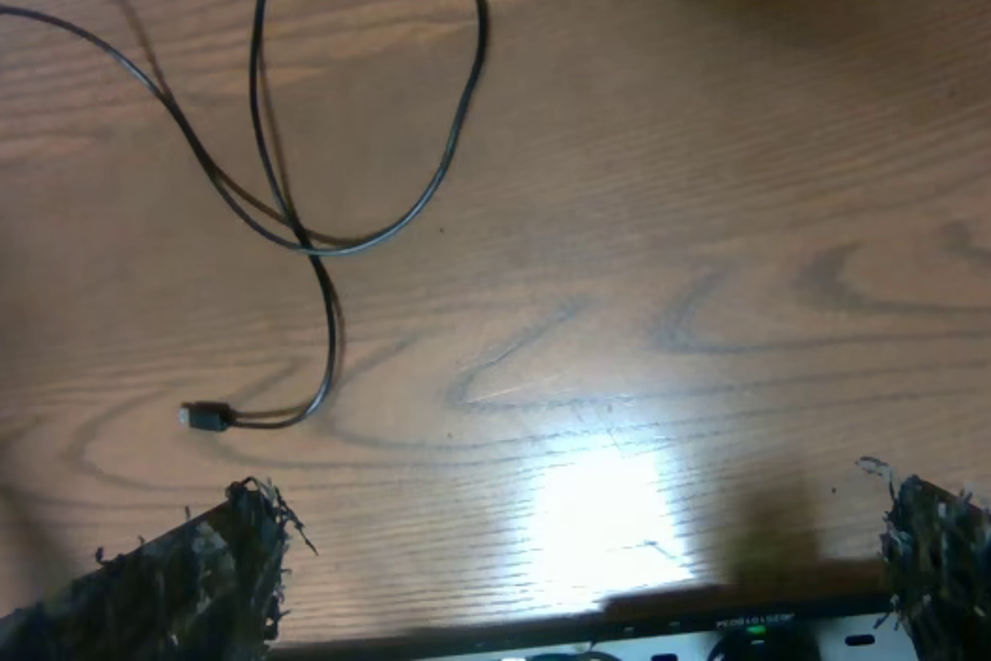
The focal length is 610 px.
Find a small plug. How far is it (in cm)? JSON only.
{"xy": [207, 416], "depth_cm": 41.9}
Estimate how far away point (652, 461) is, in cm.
37.6
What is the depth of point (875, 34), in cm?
33.3
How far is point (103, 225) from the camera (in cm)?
42.8
